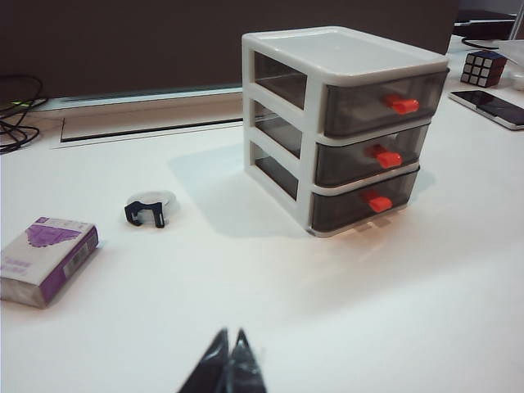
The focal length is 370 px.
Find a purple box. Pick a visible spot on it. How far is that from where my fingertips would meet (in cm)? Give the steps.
Where the fingertips would meet: at (232, 346), depth: about 9.5 cm
Purple box: at (46, 259), depth: about 28.9 cm
Ahead = object depth - fingertip depth = 28.9 - 9.5 = 19.4 cm
Right of the fingertips: about -16.3 cm
Down from the fingertips: about 1.0 cm
Straight-line distance = sqrt(ahead^2 + right^2 + down^2) = sqrt(19.4^2 + (-16.3)^2 + 1.0^2) = 25.4 cm
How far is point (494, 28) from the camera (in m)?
1.226
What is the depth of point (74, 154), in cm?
49.2
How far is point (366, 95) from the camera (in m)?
0.296
